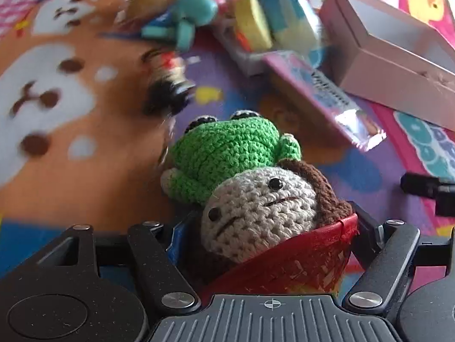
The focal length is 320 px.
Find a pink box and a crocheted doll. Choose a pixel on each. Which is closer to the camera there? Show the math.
Pink box: pixel (389, 59), depth ~ 29.5 cm
Crocheted doll: pixel (212, 151), depth ~ 13.7 cm
Comparison: 13.7 < 29.5
Closer to the camera: crocheted doll
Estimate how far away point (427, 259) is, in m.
0.087
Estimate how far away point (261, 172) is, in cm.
12.2
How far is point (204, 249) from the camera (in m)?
0.108
